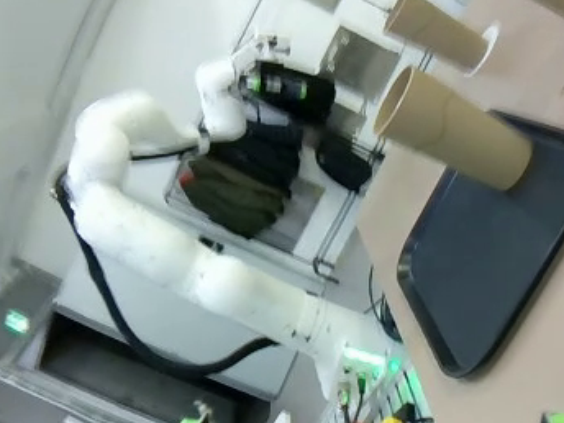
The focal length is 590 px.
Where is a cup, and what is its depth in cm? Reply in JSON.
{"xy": [422, 115], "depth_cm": 57.0}
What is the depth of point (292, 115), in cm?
410.5
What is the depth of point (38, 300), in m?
4.272
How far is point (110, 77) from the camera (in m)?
3.959
